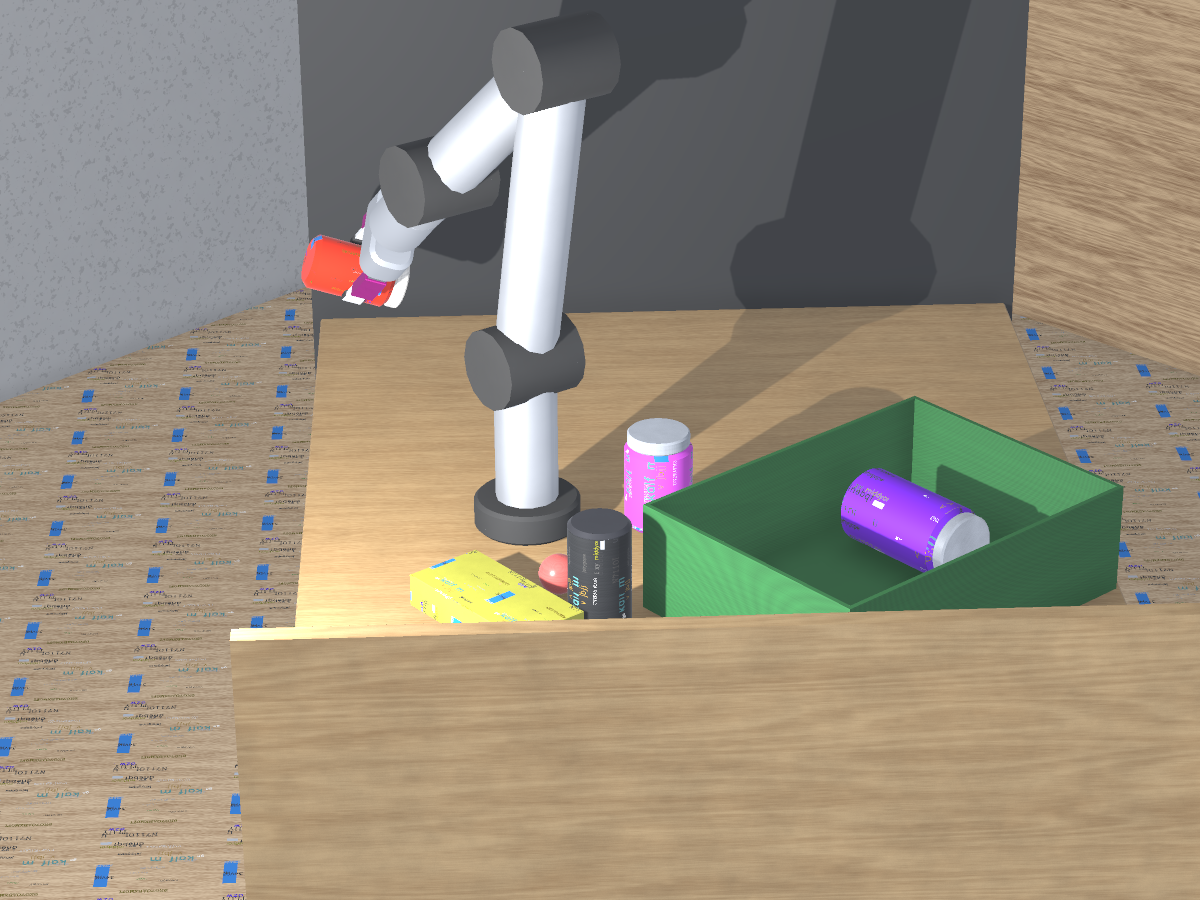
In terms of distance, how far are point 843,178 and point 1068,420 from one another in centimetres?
203.6

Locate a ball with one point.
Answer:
[554, 574]

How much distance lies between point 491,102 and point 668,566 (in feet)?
1.667

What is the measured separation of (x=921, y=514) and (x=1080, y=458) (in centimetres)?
246.6

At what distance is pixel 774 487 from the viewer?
11.099 feet

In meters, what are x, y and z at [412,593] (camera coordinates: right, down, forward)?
(-0.195, 0.150, 3.311)

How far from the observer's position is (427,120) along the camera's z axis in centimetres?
389.2

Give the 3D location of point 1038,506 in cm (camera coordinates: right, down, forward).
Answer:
(46.8, 6.0, 339.1)

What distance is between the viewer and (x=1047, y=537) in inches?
127.28

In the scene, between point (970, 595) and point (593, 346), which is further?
point (593, 346)

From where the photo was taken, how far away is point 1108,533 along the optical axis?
10.834 ft

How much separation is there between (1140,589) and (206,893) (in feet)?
5.602

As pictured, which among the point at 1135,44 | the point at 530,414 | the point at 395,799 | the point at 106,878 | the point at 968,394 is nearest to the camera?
the point at 395,799

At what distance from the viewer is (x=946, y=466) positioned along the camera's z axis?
3484 millimetres

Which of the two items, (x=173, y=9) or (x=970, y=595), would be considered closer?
(x=970, y=595)

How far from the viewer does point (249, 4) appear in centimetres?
614.0

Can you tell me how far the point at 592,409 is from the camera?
3.753 meters

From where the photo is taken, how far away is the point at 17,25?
5.749 metres
